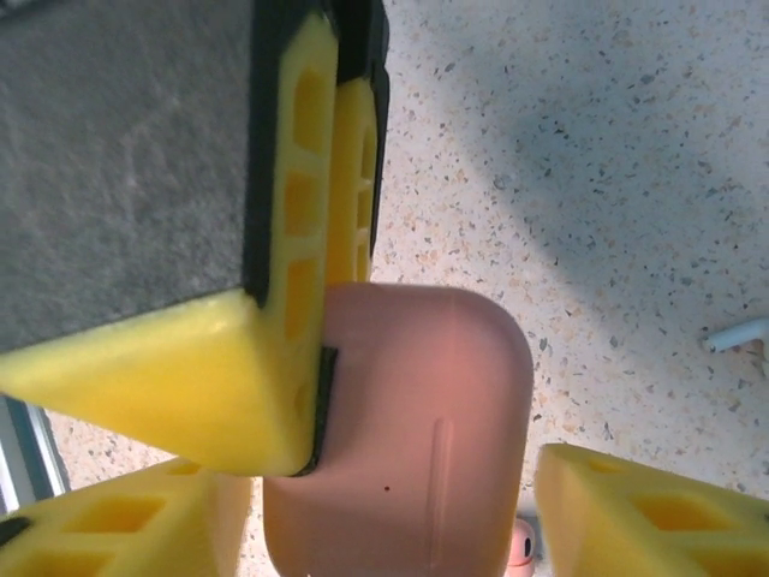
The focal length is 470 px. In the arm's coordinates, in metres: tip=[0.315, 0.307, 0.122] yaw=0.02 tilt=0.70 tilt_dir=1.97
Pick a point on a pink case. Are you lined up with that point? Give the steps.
Pink case: pixel (410, 495)
Where the gripper would land if lowered straight down: (393, 468)
Error right in the image ~ 0.009 m
Error up in the image ~ 0.000 m
Image right, in the arm's axes = (cos(yaw), sin(yaw)) = (cos(0.02), sin(0.02)) = (1.000, 0.020)
Image up, in the arm's axes = (-sin(yaw), cos(yaw)) = (-0.020, 1.000)
Move = error right * image right + error up * image up = 0.009 * (1.000, 0.020) + 0.000 * (-0.020, 1.000) = (0.009, 0.000) m
Goal = tip + move = (0.315, 0.307) + (0.009, 0.000) = (0.324, 0.307) m
Length of the move = sqrt(0.009**2 + 0.000**2) = 0.009 m
Lined up (within 0.02 m)? 0.009 < 0.02, so yes
